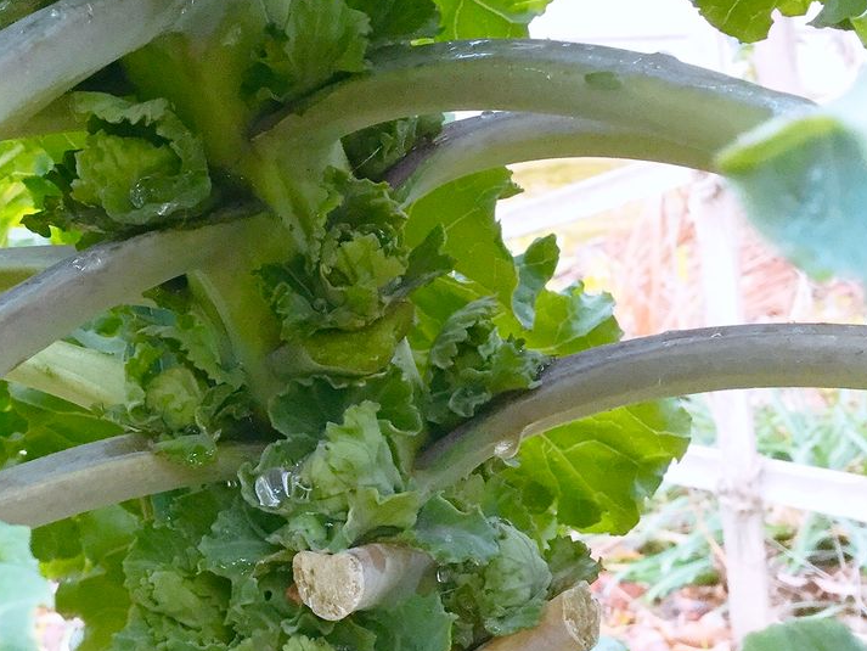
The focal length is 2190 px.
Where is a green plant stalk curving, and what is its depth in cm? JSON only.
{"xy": [535, 91], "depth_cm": 58.5}
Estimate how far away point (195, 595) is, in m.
0.638
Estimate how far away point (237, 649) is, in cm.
61.7
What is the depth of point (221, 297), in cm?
64.5
